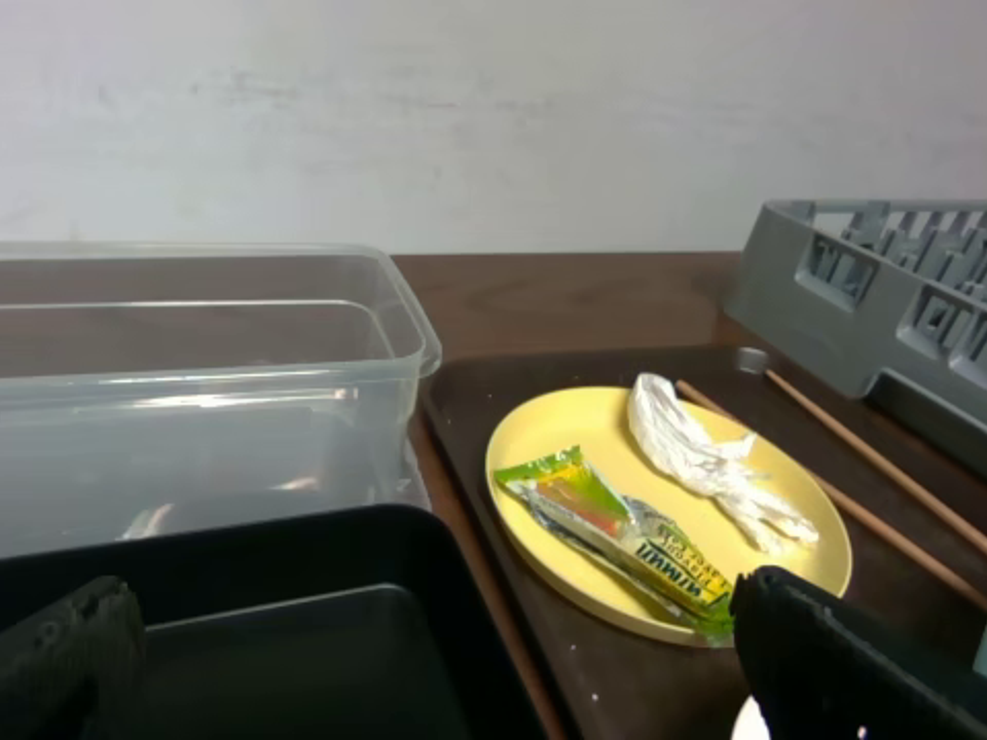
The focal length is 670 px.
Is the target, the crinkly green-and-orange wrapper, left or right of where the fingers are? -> right
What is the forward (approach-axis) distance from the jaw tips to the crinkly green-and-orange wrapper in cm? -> 19.4 centimeters
